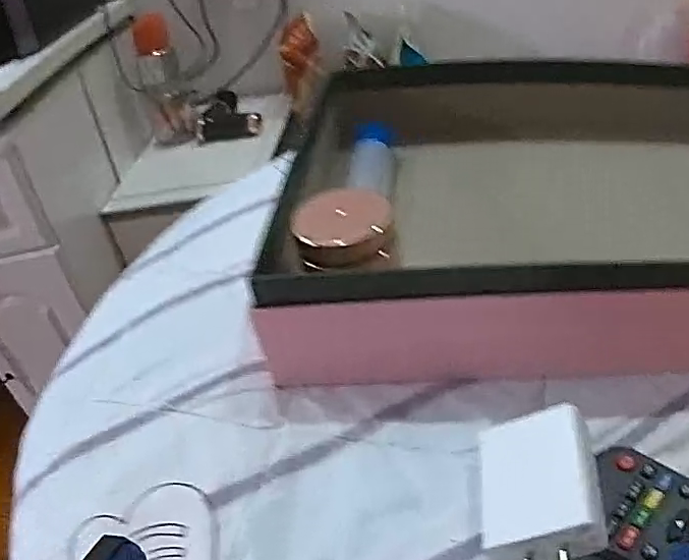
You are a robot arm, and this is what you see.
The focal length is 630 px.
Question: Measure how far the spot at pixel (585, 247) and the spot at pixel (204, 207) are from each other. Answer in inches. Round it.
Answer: 10 inches

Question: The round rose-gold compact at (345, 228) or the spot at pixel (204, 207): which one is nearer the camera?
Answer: the round rose-gold compact at (345, 228)

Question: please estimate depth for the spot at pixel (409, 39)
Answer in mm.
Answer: 1132 millimeters

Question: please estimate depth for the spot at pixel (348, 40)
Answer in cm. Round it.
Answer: 120 centimeters

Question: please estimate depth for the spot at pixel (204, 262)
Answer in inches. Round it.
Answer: 14 inches

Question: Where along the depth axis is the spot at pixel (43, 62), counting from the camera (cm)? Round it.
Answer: 86 centimeters

